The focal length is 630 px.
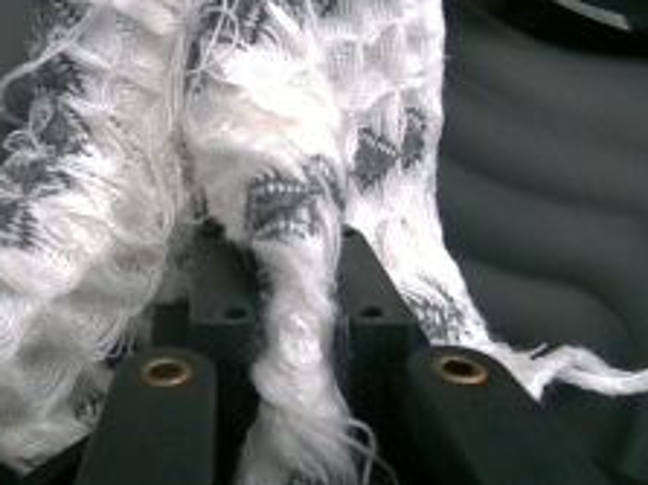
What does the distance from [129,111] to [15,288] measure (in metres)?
0.031

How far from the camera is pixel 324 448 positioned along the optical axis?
0.078 meters

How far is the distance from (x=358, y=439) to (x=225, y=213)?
35mm

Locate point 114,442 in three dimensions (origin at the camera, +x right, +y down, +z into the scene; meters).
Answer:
(-0.020, 0.019, 0.059)

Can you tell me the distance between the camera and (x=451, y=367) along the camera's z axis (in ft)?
0.254

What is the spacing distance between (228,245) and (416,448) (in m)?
0.040

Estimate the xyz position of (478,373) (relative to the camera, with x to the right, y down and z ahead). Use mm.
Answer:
(17, 15, 76)

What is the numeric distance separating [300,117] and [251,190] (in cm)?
1.3

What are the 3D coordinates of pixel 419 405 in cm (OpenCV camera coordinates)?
(1.0, 1.8, 7.2)

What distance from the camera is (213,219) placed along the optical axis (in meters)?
0.094

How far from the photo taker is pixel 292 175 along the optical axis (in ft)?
0.285

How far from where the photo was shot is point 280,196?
0.282ft

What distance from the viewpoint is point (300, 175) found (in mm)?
87

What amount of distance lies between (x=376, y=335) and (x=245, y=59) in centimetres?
4.2

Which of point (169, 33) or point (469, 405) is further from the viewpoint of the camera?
point (169, 33)

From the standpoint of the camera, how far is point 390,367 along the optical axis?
0.270 ft

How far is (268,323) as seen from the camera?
0.082m

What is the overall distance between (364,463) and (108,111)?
0.061m

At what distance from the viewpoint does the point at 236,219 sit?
0.089 metres

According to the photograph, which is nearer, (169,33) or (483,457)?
(483,457)
